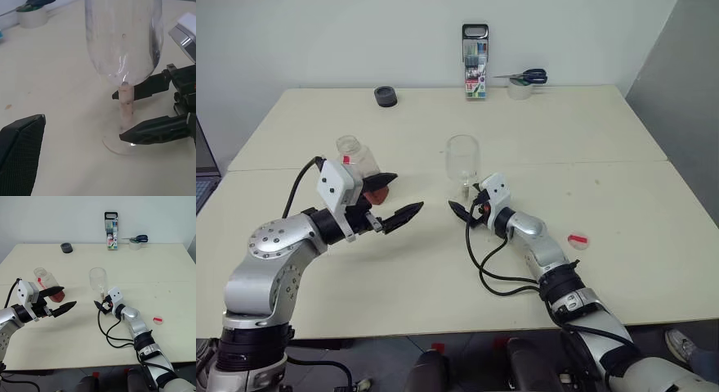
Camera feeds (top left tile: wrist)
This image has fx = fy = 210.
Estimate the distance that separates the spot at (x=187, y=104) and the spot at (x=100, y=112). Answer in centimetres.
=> approx. 13.6 cm
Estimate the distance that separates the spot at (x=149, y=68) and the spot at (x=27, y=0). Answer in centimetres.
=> approx. 66.4 cm
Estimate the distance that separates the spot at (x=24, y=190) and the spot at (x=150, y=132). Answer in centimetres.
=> approx. 15.2 cm
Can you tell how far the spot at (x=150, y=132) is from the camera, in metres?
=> approx. 0.206 m
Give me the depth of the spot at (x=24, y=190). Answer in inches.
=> approx. 2.9 in
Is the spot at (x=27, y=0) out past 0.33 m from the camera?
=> yep
